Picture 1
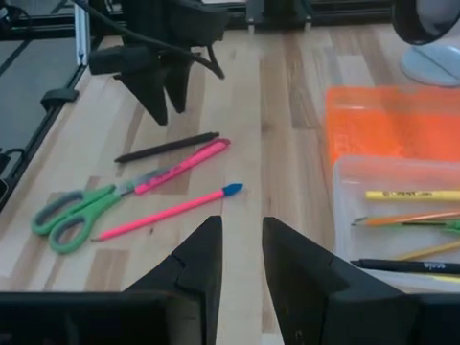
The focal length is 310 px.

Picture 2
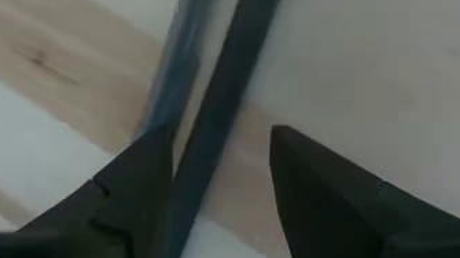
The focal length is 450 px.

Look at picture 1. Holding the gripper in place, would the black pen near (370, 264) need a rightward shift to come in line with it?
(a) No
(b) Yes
a
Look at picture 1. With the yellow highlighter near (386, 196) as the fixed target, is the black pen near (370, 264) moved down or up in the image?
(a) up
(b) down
a
